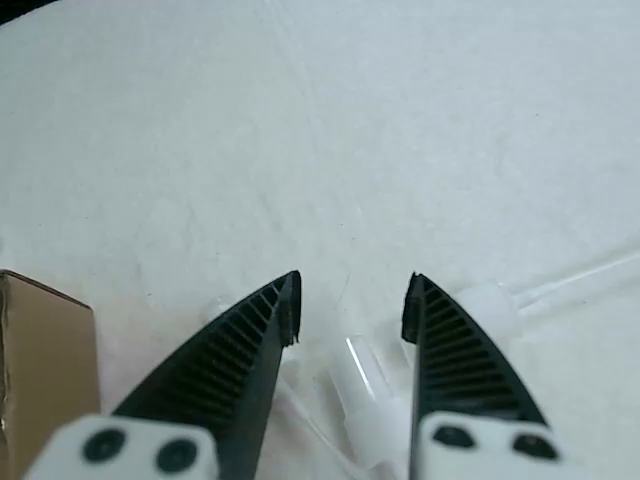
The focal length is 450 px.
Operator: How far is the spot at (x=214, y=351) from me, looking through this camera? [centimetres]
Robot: 10.4 cm.
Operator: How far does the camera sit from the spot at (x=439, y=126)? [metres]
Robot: 0.233 m.
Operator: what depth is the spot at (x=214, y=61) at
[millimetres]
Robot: 280 mm.
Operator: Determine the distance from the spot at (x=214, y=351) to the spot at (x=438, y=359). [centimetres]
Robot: 5.2 cm.
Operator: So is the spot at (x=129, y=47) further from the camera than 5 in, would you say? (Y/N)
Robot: Y.
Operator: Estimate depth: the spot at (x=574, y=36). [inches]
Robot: 9.7 in.
